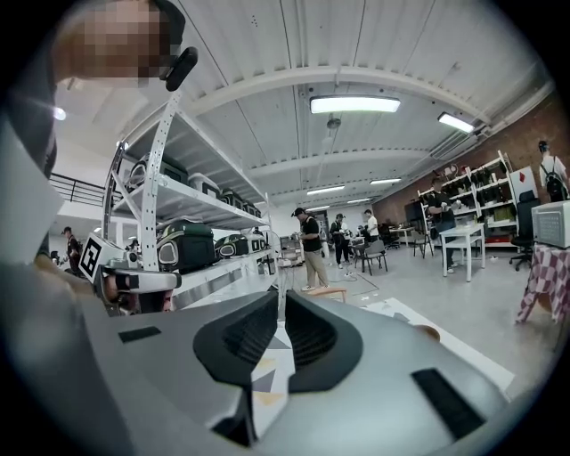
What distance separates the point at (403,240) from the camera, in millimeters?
4302 mm
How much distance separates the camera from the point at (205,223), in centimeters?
132.2 cm
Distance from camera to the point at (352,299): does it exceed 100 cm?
yep
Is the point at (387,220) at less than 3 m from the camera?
nope
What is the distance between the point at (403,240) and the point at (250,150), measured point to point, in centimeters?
607.3 cm
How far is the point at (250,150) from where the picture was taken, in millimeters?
2353 mm
